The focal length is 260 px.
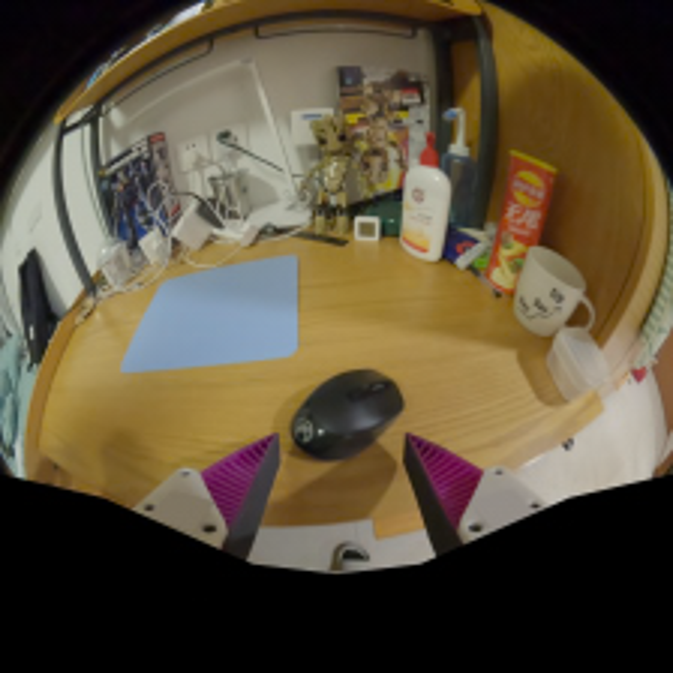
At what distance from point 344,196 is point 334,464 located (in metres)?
0.43

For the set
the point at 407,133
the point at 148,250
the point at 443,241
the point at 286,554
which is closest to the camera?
the point at 286,554

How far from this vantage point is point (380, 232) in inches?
17.44

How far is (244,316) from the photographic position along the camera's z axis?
324 mm

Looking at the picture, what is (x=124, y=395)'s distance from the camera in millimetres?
246

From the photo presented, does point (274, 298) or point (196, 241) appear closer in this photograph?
point (274, 298)

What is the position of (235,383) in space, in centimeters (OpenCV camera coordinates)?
(-10.5, 4.9, 25.7)

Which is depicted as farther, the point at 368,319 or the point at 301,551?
the point at 368,319

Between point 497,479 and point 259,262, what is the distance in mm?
423

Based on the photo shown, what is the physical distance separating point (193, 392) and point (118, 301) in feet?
1.15

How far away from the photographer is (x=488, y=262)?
345 millimetres

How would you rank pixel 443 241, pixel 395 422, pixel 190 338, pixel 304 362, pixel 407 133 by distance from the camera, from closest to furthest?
pixel 395 422 → pixel 304 362 → pixel 190 338 → pixel 443 241 → pixel 407 133

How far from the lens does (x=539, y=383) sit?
0.744ft

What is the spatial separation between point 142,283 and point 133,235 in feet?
0.65

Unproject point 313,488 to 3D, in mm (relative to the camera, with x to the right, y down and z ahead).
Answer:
(-19, 123, 186)

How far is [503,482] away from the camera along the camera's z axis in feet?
0.27

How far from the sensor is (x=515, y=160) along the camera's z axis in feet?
0.67

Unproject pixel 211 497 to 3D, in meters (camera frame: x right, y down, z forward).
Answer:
(-0.050, 0.064, 0.080)

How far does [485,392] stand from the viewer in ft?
0.76

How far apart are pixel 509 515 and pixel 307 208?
0.57 m

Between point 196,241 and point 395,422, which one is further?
point 196,241

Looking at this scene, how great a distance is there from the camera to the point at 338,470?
195 mm

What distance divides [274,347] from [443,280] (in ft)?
0.82
